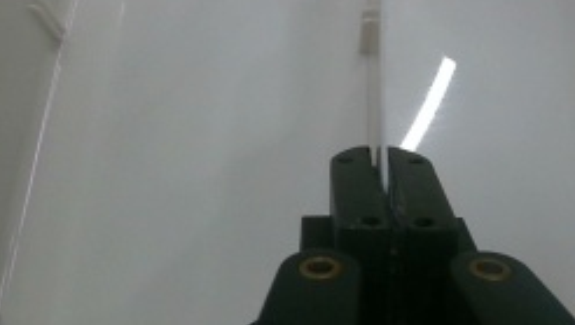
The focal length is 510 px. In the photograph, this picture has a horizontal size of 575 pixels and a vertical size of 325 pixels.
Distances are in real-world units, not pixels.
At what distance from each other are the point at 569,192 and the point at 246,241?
10.6 cm

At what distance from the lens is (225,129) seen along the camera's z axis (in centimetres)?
17.2

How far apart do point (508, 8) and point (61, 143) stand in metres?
0.16

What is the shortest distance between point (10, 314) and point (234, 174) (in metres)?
0.08

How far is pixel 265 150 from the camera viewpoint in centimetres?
16.8

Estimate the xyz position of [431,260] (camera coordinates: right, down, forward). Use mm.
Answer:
(24, 16, 81)

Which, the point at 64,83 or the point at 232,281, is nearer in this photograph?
the point at 232,281

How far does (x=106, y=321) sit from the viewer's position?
151 millimetres

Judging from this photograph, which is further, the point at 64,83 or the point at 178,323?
the point at 64,83

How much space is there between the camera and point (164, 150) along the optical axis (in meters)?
0.17

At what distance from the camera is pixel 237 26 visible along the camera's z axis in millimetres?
182

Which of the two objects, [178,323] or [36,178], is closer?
[178,323]

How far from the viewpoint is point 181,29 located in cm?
18.4

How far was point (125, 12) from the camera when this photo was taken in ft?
0.61

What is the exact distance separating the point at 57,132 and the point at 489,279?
0.495 feet

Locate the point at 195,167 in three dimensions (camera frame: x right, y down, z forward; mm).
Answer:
(-29, 2, 169)

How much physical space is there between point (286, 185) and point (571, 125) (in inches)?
3.88

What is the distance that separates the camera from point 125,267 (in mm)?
158

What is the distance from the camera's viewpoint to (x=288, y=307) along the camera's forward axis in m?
0.07

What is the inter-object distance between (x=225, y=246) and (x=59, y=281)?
5.0 centimetres

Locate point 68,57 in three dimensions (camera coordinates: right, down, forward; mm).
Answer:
(-73, -35, 184)
